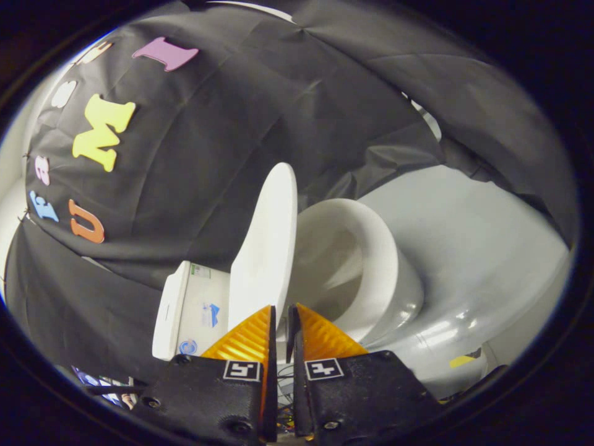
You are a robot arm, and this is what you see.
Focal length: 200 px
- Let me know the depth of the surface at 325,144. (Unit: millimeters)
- 876 mm
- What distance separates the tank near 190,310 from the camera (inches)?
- 17 in
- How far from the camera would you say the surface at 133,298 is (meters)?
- 1.00 m
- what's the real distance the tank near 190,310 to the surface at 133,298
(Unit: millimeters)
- 1148 mm
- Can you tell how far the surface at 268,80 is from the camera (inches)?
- 24 in
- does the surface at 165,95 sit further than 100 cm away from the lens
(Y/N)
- N
